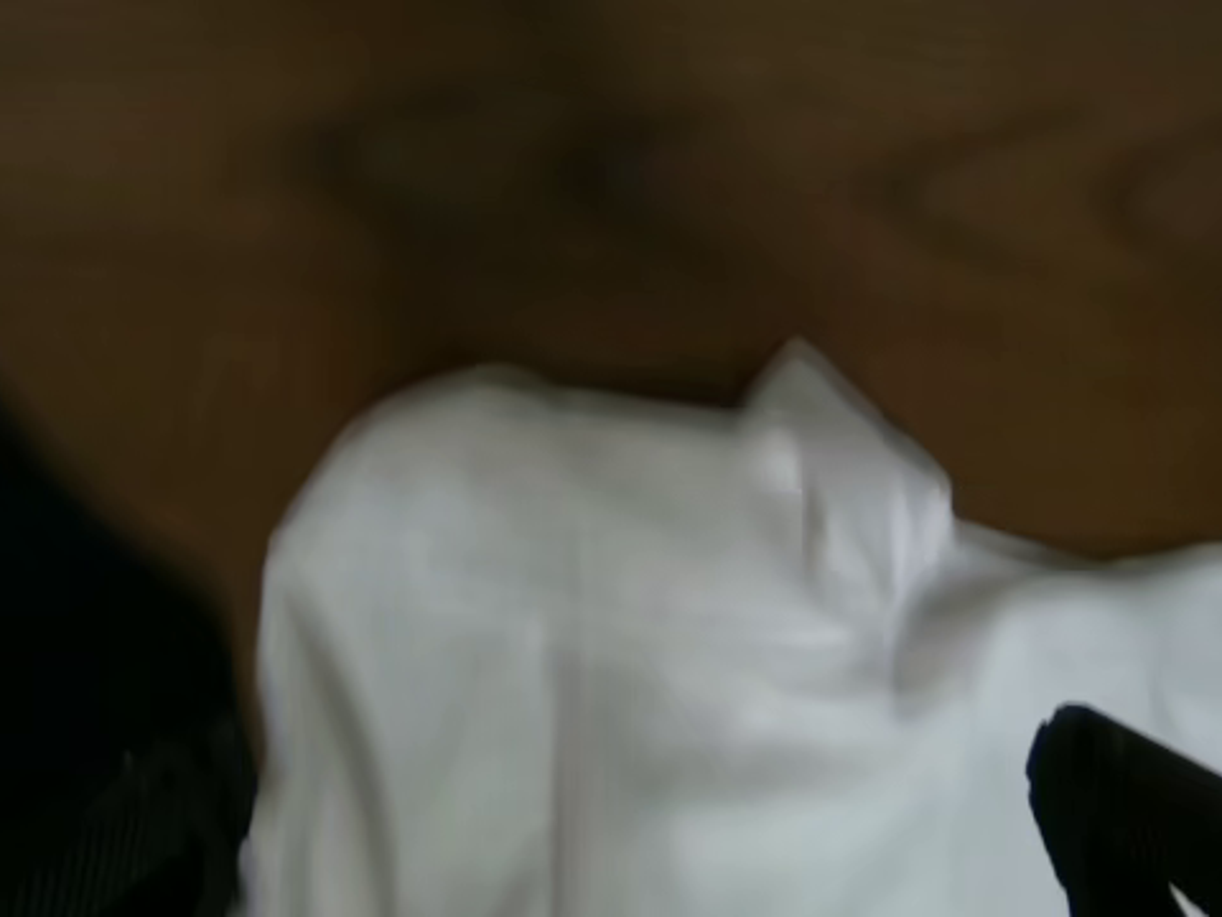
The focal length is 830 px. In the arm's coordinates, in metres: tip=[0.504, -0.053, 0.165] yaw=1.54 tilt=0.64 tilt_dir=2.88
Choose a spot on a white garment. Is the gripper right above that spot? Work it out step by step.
White garment: at (665, 671)
Spot straight below the gripper: (551, 653)
Error right in the picture ≈ 0.037 m
Error up in the picture ≈ -0.006 m
Picture right, in the arm's axes = (cos(yaw), sin(yaw)) = (cos(1.54), sin(1.54)) = (0.031, 1.000)
Picture up, in the arm's axes = (-sin(yaw), cos(yaw)) = (-1.000, 0.031)
Move = error right · picture right + error up · picture up = 0.037 · (0.031, 1.000) + (-0.006) · (-1.000, 0.031) = (0.007, 0.037) m
New position = tip + move = (0.504, -0.053) + (0.007, 0.037) = (0.511, -0.016) m
Length of the move = √(0.007² + 0.037²) = 0.038 m
Lined up (within 0.02 m)? 0.038 ≥ 0.02, so no
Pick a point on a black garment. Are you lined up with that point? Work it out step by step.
Black garment: at (42, 775)
Spot straight below the gripper: (551, 653)
Error right in the picture ≈ -0.137 m
Error up in the picture ≈ -0.032 m
Picture right, in the arm's axes = (cos(yaw), sin(yaw)) = (cos(1.54), sin(1.54)) = (0.031, 1.000)
Picture up, in the arm's axes = (-sin(yaw), cos(yaw)) = (-1.000, 0.031)
Move = error right · picture right + error up · picture up = -0.137 · (0.031, 1.000) + (-0.032) · (-1.000, 0.031) = (0.028, -0.138) m
New position = tip + move = (0.504, -0.053) + (0.028, -0.138) = (0.532, -0.191) m
Length of the move = √(0.028² + (-0.138)²) = 0.141 m
Lined up (within 0.02 m)? 0.141 ≥ 0.02, so no
